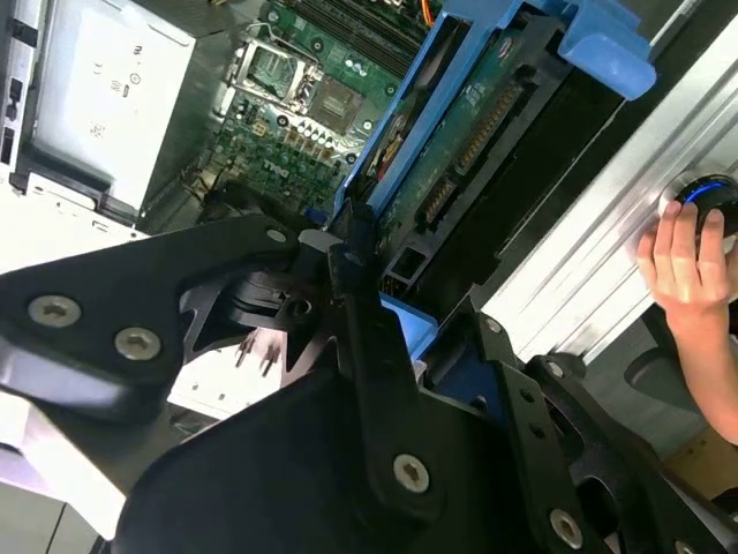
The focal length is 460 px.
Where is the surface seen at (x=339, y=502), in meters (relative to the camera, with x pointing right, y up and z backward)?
(-0.004, -0.032, -0.063)

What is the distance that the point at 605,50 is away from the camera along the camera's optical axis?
93 millimetres

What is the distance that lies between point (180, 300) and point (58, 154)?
11.86 inches

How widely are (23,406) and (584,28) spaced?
12.0 centimetres

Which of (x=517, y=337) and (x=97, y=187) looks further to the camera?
(x=517, y=337)

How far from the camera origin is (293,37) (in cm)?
39.5

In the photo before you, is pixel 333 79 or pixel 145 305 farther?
pixel 333 79

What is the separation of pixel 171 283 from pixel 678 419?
91.68 inches

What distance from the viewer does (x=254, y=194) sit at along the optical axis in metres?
0.417

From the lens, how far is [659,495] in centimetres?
8.7

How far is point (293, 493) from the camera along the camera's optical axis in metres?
0.062

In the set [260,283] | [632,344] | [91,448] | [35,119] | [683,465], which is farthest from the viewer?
[683,465]

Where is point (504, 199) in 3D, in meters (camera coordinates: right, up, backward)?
(0.035, 0.019, -0.116)

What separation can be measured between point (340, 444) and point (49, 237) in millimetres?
353

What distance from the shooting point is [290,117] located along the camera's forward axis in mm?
430

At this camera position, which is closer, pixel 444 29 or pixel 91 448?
pixel 91 448

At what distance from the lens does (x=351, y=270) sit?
0.109 metres

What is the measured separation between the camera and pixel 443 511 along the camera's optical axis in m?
0.062

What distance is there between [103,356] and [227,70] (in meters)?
0.383

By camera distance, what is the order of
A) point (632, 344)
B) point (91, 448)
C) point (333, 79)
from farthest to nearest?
point (632, 344)
point (333, 79)
point (91, 448)

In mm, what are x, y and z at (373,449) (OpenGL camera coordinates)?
(1, -25, -64)

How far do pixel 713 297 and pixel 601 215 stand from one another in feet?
0.449

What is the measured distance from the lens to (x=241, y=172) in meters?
0.460
